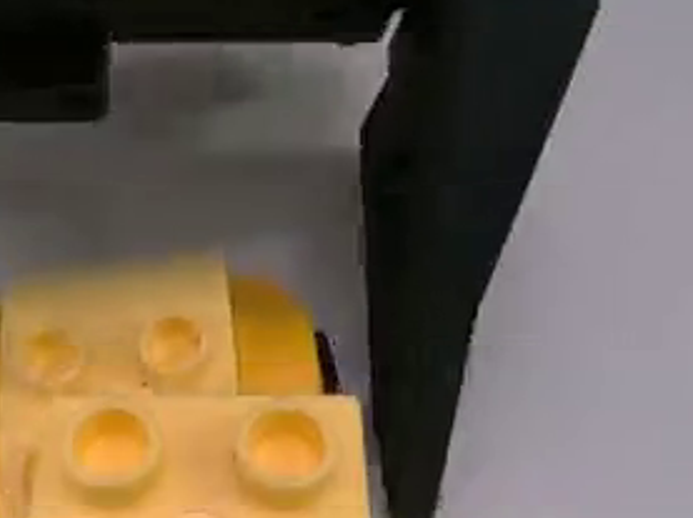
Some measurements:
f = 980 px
If you measured straight from the spot at pixel <253, 431> to the spot at pixel <406, 68> with a ruler, what would you get (centimeters)? Return JSON.
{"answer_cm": 7.5}

Compute the depth of the spot at pixel <406, 68> in camera coordinates. Report lengths in centimeters. Return JSON.
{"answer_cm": 15.0}

Need the farther of the spot at pixel <501, 78> and the spot at pixel <253, 431> from the camera. Return JSON.
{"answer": "spot at pixel <501, 78>"}

The spot at pixel <511, 56> is how far from the camera (centimeters)? Return JSON.
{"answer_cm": 12.9}

How much distance separates the camera from the spot at pixel <268, 83> (centimeters)? Return JSON.
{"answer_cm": 20.9}

